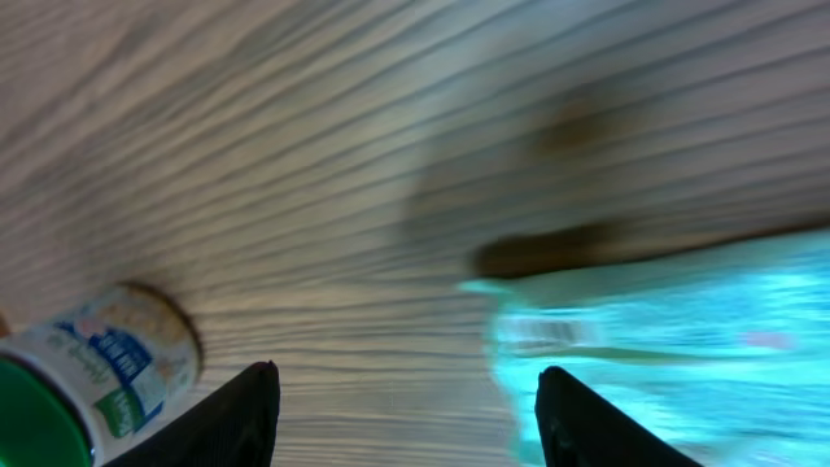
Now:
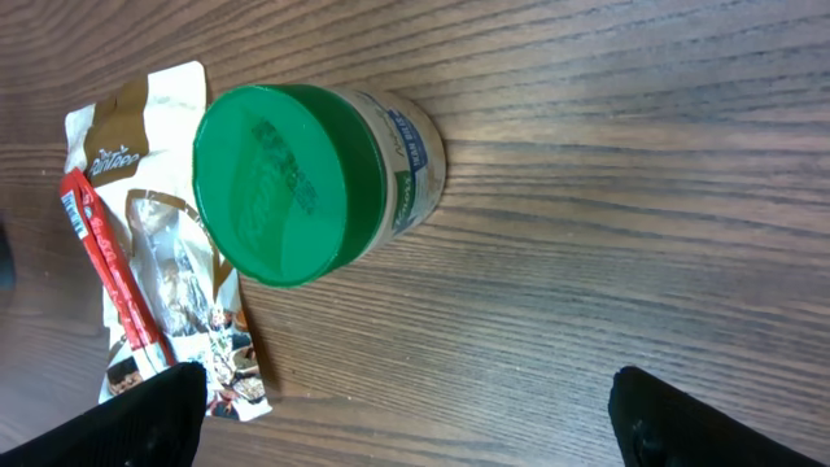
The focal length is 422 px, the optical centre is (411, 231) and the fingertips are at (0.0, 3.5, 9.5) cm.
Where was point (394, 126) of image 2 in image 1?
[94, 354]
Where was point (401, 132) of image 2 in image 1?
[104, 355]
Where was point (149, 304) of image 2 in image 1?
out of view
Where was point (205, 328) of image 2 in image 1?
out of view
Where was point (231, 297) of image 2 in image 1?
out of view
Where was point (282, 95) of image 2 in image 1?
out of view
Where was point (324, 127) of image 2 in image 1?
out of view
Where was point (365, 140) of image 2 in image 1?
[37, 404]
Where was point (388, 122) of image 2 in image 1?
[84, 355]
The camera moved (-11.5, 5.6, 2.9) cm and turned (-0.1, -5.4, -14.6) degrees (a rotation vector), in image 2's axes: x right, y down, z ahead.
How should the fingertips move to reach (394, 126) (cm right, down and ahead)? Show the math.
In image 1: (94, 354)
Lens distortion: small
Without the rotation = (94, 354) rotated by (0.1, 5.4, 14.6) degrees = (133, 272)
Parallax in x = 133 − 394 = -261 px
Pixels from centre = 133 − 411 = -278 px
Depth = (focal length × move right − pixels from centre × move ahead) / parallax = (422 × (-11.5) − (-278) × 2.9) / (-261) = (-4853 − (-806.2)) / (-261) = -4046.8 / (-261) = 15.5 cm
Right of the camera = (x − centre x) × depth / focal length = (394 − 411) × 15.5 / 422 = -0.6 cm
Down from the camera = (y − centre y) × depth / focal length = (126 − 231) × 15.5 / 422 = -3.9 cm
Offset = (right, down, depth) − fingertips = (-0.6, -3.9, 15.5) − (0.0, 3.5, 9.5) = (-0.6, -7.4, 6.0) cm
Between the fingers? no
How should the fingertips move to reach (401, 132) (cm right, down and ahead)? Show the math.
In image 1: (104, 355)
Lens distortion: small
Without the rotation = (104, 355) rotated by (0.1, 5.4, 14.6) degrees = (142, 275)
Parallax in x = 142 − 401 = -259 px
Pixels from centre = 142 − 411 = -269 px
Depth = (focal length × move right − pixels from centre × move ahead) / parallax = (422 × (-11.5) − (-269) × 2.9) / (-259) = (-4853 − (-780.1)) / (-259) = -4072.9 / (-259) = 15.7 cm
Right of the camera = (x − centre x) × depth / focal length = (401 − 411) × 15.7 / 422 = -0.4 cm
Down from the camera = (y − centre y) × depth / focal length = (132 − 231) × 15.7 / 422 = -3.7 cm
Offset = (right, down, depth) − fingertips = (-0.4, -3.7, 15.7) − (0.0, 3.5, 9.5) = (-0.4, -7.2, 6.2) cm
Between the fingers? no
